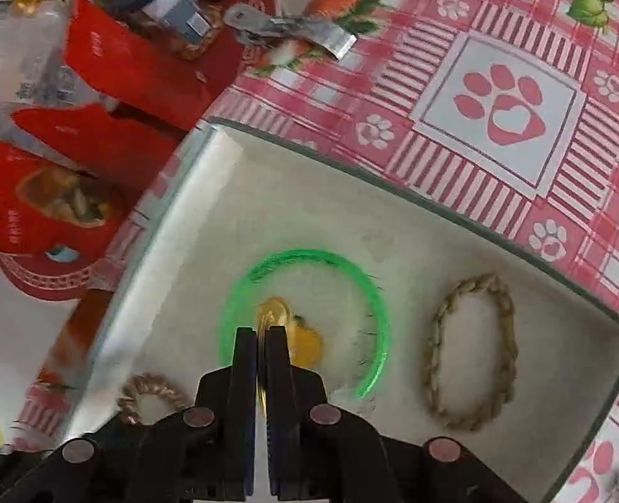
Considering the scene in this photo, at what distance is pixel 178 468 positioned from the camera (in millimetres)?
60

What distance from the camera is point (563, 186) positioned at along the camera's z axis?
0.488ft

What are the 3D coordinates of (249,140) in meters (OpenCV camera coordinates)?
(-0.027, -0.052, 0.175)

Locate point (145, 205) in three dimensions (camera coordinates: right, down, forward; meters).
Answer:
(-0.096, -0.027, 0.214)

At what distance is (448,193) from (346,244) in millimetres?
53

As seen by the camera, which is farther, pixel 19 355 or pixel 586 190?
pixel 19 355

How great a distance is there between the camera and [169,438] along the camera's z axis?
0.222ft

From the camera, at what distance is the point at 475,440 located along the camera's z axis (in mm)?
141

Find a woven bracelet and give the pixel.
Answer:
(475,354)

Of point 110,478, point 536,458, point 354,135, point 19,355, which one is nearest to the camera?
point 110,478

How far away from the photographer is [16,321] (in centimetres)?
106.0

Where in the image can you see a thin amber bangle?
(272,317)

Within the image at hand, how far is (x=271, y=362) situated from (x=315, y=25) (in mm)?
187

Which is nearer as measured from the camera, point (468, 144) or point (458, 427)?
point (458, 427)

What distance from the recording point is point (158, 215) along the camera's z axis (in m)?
0.18

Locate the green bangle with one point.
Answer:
(366,292)

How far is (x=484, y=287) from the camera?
14.9 centimetres

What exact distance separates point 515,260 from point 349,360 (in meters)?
0.08

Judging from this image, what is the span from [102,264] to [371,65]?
194mm

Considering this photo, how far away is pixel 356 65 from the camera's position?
0.638 ft
